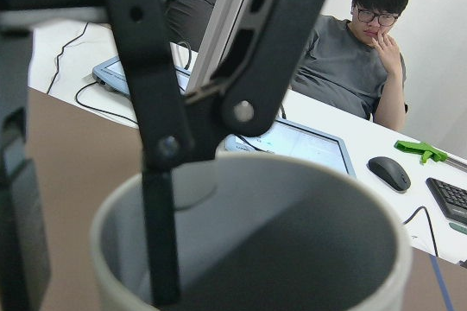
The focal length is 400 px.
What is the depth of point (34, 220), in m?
0.122
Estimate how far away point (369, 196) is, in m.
0.122
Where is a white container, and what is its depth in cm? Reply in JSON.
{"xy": [284, 235], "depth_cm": 14.5}
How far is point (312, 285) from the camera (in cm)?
14.0
